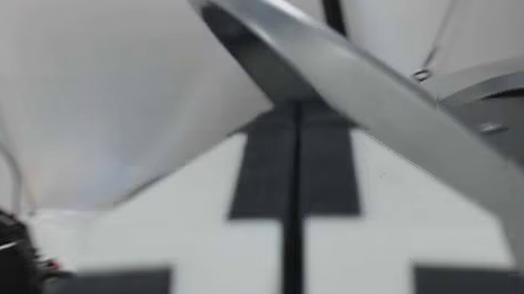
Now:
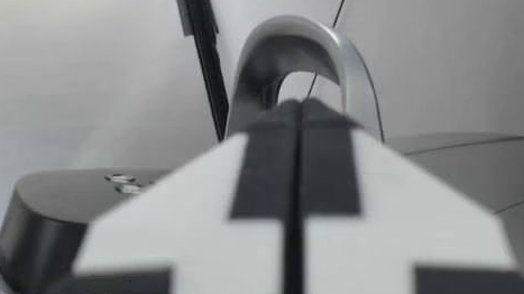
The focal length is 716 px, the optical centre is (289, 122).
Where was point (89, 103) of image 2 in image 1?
[202, 37]
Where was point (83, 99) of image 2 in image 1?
[196, 32]
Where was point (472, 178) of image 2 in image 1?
out of view
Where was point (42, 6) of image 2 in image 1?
out of view
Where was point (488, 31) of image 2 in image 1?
out of view
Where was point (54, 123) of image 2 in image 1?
[167, 59]
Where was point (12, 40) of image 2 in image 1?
out of view
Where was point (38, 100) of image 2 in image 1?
[150, 34]
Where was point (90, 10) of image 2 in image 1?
out of view
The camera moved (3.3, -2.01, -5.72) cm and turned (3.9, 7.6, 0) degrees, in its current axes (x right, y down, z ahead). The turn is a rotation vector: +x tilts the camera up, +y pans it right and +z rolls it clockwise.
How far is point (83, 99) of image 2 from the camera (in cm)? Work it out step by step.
Same point in image 1: (196, 32)
Lens distortion: small
Corrected for the turn = (196, 32) rotated by (-3.9, -7.6, 0) degrees = (98, 80)
Disparity in y = 80 − 99 = -19 px
Pixels from centre = 80 − 122 = -42 px
Depth = (focal length × move down − pixels from centre × move ahead) / disparity = (716 × (-2.01) − (-42) × (-5.72)) / (-19) = (-1439.16 − 240.24) / (-19) = -1679.4 / (-19) = 88.4 cm
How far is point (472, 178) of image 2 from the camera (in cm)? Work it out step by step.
Same point in image 1: out of view, so can't triangulate
Depth by eye ≈ 31.7 cm
